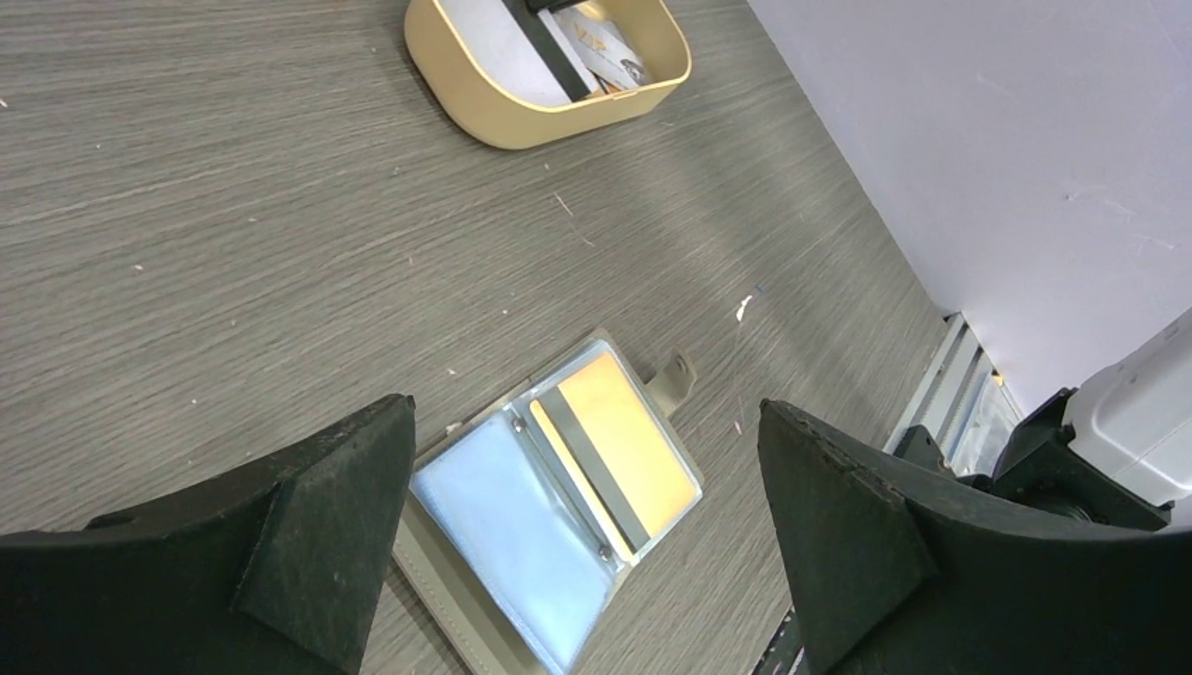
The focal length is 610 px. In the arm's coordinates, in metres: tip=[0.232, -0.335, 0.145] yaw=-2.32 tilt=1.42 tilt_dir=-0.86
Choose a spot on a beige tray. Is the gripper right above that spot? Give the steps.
Beige tray: at (515, 125)
Going straight down, the gripper lands at: (434, 498)
Error right in the image: about 0.013 m
Error up in the image: about 0.189 m
Image right, in the arm's axes = (cos(yaw), sin(yaw)) = (cos(-2.32), sin(-2.32)) = (-0.681, -0.732)
Image up, in the arm's axes = (-sin(yaw), cos(yaw)) = (0.732, -0.681)
Move = error right * image right + error up * image up = 0.013 * (-0.681, -0.732) + 0.189 * (0.732, -0.681) = (0.129, -0.138) m
Target = tip + move = (0.232, -0.335) + (0.129, -0.138) = (0.361, -0.473) m
Distance to move = sqrt(0.129^2 + (-0.138)^2) = 0.189 m
Lined up (within 0.02 m)? 0.189 >= 0.02, so no
